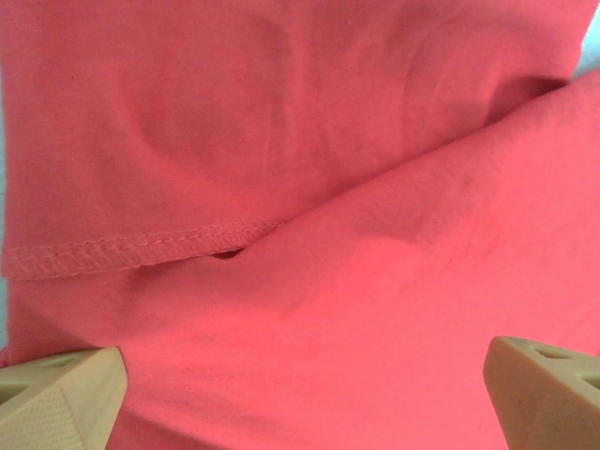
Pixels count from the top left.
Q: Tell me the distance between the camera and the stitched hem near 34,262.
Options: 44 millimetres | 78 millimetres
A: 78 millimetres
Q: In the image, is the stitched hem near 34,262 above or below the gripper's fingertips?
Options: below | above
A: above
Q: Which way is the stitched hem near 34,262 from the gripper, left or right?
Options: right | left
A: left
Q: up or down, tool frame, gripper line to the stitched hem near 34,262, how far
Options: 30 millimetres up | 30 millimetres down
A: 30 millimetres up
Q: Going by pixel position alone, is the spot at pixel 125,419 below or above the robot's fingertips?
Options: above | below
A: below
